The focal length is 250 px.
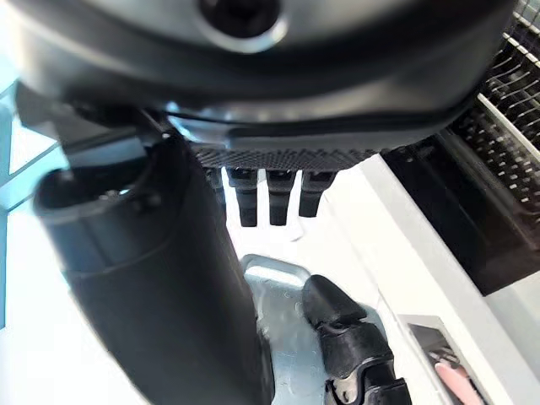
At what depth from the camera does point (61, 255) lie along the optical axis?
4.9cm

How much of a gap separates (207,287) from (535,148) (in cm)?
54.8

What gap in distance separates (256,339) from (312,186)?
0.267 feet

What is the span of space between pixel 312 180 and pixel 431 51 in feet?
0.28

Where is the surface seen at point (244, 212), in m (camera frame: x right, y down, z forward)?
(-0.015, 0.000, 0.156)

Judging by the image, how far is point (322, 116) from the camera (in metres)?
0.05

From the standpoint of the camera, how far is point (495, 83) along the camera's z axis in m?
0.43

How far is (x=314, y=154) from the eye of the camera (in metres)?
0.07

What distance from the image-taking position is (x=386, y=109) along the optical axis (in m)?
0.05

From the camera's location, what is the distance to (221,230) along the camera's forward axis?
0.07 metres

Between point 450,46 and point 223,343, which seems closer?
point 450,46

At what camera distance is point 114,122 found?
0.158ft

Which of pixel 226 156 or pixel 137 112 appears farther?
pixel 226 156

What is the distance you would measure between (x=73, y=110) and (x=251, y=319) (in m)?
0.07

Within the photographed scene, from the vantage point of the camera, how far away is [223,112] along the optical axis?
0.05 m

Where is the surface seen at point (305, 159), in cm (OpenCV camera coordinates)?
(1.0, -1.5, 7.4)

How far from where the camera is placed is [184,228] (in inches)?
2.13

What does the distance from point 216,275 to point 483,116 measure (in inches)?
21.53

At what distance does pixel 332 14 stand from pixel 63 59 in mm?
45

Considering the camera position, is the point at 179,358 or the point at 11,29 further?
the point at 179,358

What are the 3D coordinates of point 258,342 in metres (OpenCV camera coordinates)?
(-0.003, 0.042, 0.083)
